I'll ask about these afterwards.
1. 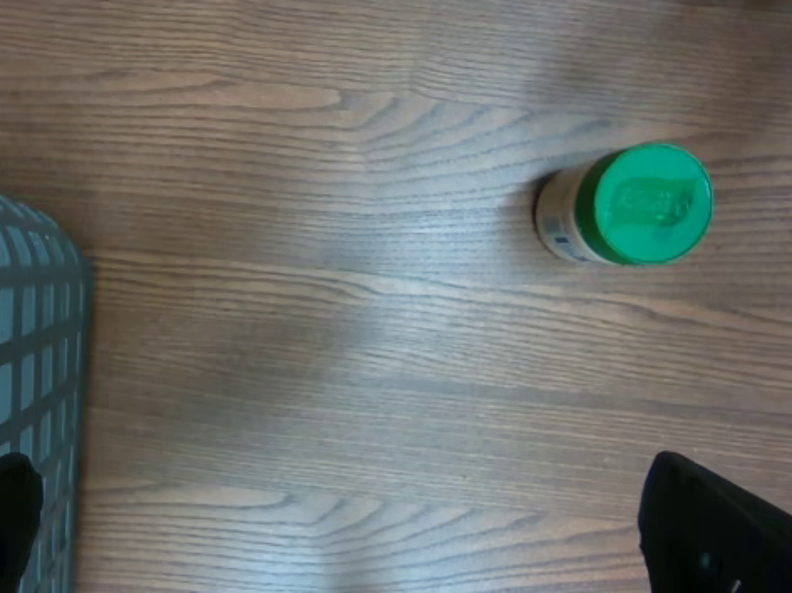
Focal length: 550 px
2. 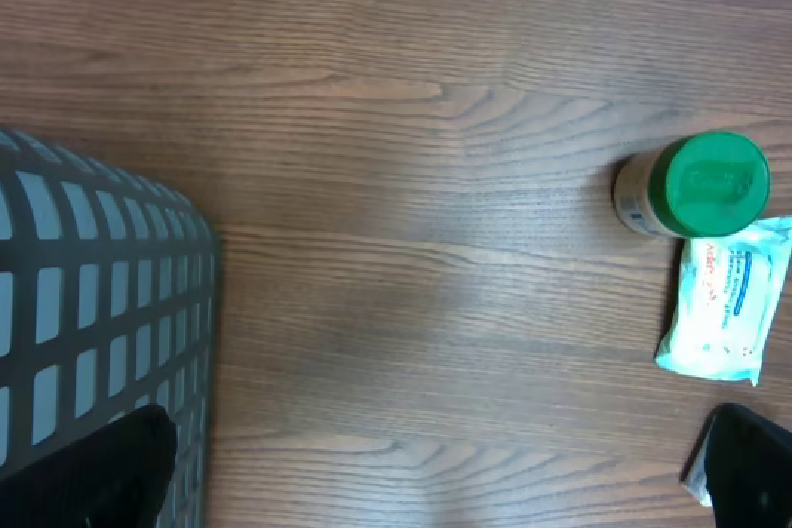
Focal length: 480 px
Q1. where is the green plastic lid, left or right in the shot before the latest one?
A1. Right

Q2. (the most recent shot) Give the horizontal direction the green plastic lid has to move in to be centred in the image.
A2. Left

